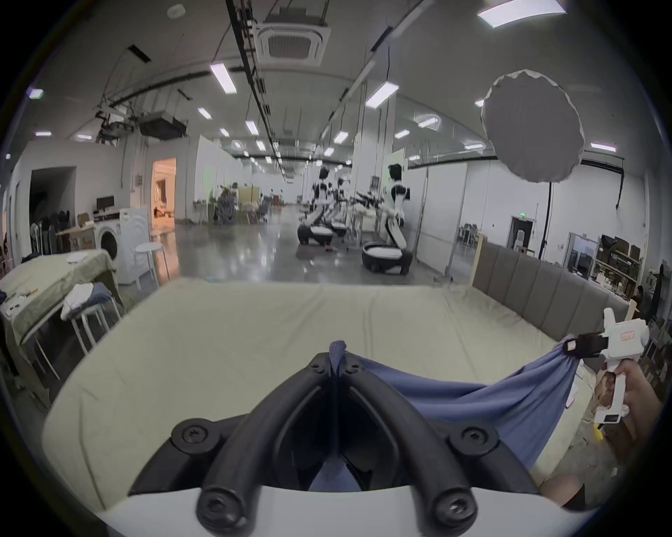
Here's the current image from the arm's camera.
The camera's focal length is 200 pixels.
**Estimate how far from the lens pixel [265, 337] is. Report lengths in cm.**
59.4 centimetres

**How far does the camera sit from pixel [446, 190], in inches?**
106.6 inches

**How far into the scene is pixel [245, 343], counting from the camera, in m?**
0.547 metres

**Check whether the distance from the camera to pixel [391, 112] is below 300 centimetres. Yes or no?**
No

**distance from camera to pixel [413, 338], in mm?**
662 millimetres

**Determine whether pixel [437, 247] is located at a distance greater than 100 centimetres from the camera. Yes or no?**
Yes

